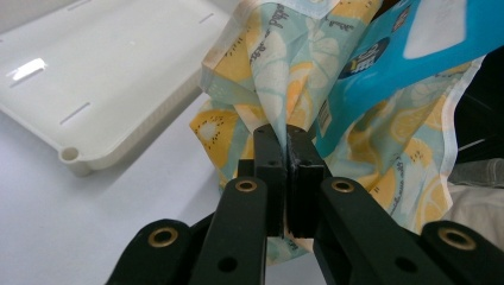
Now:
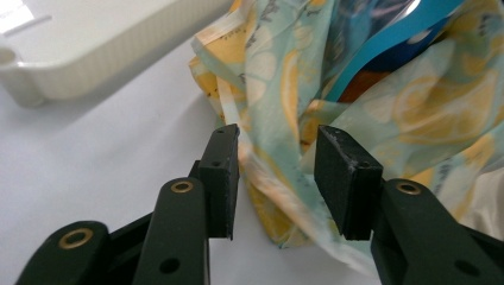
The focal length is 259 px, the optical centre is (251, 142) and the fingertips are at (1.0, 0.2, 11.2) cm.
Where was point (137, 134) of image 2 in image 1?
[155, 190]
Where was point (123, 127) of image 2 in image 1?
[145, 185]
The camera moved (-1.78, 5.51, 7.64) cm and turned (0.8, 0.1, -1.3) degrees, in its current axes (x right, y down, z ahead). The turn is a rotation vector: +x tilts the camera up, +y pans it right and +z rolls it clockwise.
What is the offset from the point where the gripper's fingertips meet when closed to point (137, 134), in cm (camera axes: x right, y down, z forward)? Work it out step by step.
Match in image 1: (155, 190)
Lens distortion: small
With the camera's turn undone = (155, 190) rotated by (-0.8, -0.1, 1.3) degrees = (153, 192)
Parallax in y = 192 - 134 = 58 px
Pixels from centre = 192 - 142 = 50 px
Depth = (focal length * move down - pixels from centre * move ahead) / parallax = (259 * 5.51 - 50 * 7.64) / 58 = (1427.09 - 382) / 58 = 1045.09 / 58 = 18.0 cm
Right of the camera = (x - centre x) * depth / focal length = (137 - 251) * 18.0 / 259 = -7.9 cm
Down from the camera = (y - centre y) * depth / focal length = (134 - 142) * 18.0 / 259 = -0.6 cm
Offset = (right, down, depth) - fingertips = (-7.9, -0.6, 18.0) - (1.0, 0.2, 11.2) = (-8.9, -0.8, 6.8) cm
Is that point where the fingertips would close? no
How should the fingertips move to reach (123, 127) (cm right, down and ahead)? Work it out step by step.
Match in image 1: (145, 185)
Lens distortion: small
With the camera's turn undone = (145, 185) rotated by (-0.8, -0.1, 1.3) degrees = (143, 186)
Parallax in y = 186 - 127 = 59 px
Pixels from centre = 186 - 142 = 44 px
Depth = (focal length * move down - pixels from centre * move ahead) / parallax = (259 * 5.51 - 44 * 7.64) / 59 = (1427.09 - 336.16) / 59 = 1090.93 / 59 = 18.5 cm
Right of the camera ≈ -9.3 cm
Down from the camera ≈ -1.1 cm
Offset = (right, down, depth) - fingertips = (-9.3, -1.1, 18.5) - (1.0, 0.2, 11.2) = (-10.3, -1.3, 7.3) cm
Is that point where the fingertips would close? no
